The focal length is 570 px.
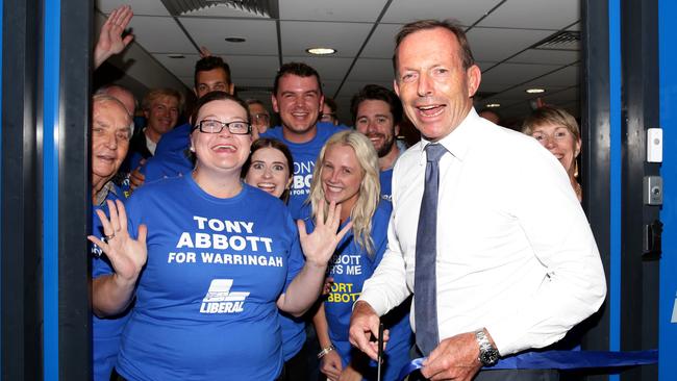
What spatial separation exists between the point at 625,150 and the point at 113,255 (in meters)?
1.47

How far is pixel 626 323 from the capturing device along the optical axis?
5.30ft

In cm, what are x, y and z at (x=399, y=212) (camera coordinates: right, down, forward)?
(19, 7, 177)

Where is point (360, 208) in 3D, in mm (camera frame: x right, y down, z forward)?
(103, 84, 2602)

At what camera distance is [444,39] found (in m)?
1.57

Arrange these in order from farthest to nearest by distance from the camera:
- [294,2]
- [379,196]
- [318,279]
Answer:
1. [294,2]
2. [379,196]
3. [318,279]

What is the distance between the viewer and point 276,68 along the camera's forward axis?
6.93 m

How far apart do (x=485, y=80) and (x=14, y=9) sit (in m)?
7.02

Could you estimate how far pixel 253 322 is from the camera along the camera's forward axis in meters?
1.78

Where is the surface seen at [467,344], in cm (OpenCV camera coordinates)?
(31, 36, 135)

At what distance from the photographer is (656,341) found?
5.34 ft

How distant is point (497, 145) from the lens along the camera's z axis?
1.49 metres

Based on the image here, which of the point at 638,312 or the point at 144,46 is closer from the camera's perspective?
the point at 638,312

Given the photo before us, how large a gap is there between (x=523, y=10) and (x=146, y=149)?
3035 millimetres

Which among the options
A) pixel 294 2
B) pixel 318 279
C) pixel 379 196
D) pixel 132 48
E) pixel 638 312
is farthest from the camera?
pixel 132 48

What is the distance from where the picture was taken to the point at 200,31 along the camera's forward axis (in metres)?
5.06

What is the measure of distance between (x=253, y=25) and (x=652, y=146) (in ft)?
12.7

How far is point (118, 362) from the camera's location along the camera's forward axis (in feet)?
5.85

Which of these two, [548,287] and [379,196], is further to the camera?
[379,196]

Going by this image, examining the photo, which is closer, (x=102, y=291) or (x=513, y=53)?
(x=102, y=291)

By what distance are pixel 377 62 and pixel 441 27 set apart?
201 inches

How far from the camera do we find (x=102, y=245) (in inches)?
61.3

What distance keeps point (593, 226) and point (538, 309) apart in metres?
0.41
